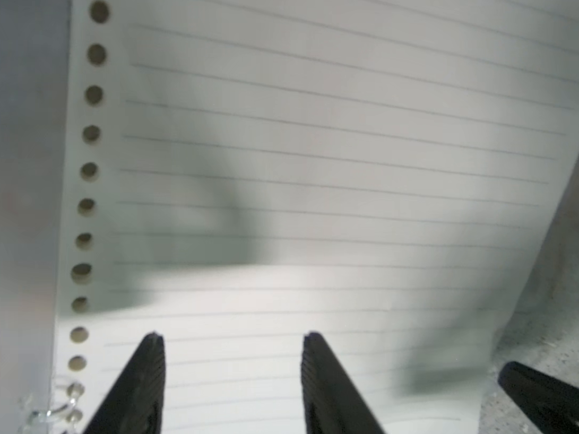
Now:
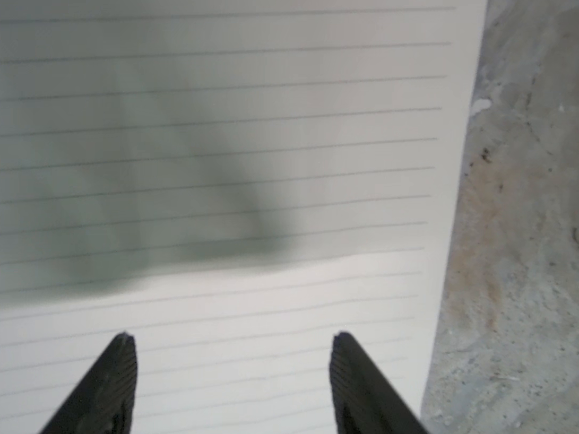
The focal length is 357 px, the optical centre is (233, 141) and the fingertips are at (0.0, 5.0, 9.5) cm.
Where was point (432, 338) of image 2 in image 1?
[513, 309]
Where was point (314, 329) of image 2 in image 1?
[434, 288]
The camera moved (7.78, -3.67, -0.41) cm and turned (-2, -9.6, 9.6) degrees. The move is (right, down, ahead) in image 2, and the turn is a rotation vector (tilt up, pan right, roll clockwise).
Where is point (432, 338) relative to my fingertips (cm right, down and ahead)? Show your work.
Same point in image 1: (513, 309)
Lens distortion: small
Corrected for the turn = (513, 309) rotated by (2, 9.6, -9.6) degrees = (649, 260)
Parallax in x = 649 - 432 = 217 px
Pixels from centre = 649 - 233 = 416 px
Depth = (focal length × move right - pixels from centre × move ahead) / parallax = (357 × 7.78 - 416 × (-0.41)) / 217 = (2777.46 - (-170.56)) / 217 = 2948.02 / 217 = 13.6 cm
Right of the camera ≈ 7.6 cm
Down from the camera ≈ 7.0 cm
From the fingertips = (right, down, depth) - fingertips = (7.6, 7.0, 13.6) - (0.0, 5.0, 9.5) = (7.6, 2.0, 4.1) cm
Between the fingers? no
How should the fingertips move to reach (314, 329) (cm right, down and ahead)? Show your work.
Same point in image 1: (434, 288)
Lens distortion: small
Corrected for the turn = (434, 288) rotated by (2, 9.6, -9.6) degrees = (543, 246)
Parallax in x = 543 - 314 = 229 px
Pixels from centre = 543 - 233 = 310 px
Depth = (focal length × move right - pixels from centre × move ahead) / parallax = (357 × 7.78 - 310 × (-0.41)) / 229 = (2777.46 - (-127.1)) / 229 = 2904.56 / 229 = 12.7 cm
Right of the camera ≈ 2.9 cm
Down from the camera ≈ 6.3 cm
From the fingertips = (right, down, depth) - fingertips = (2.9, 6.3, 12.7) - (0.0, 5.0, 9.5) = (2.9, 1.3, 3.2) cm
Between the fingers? no
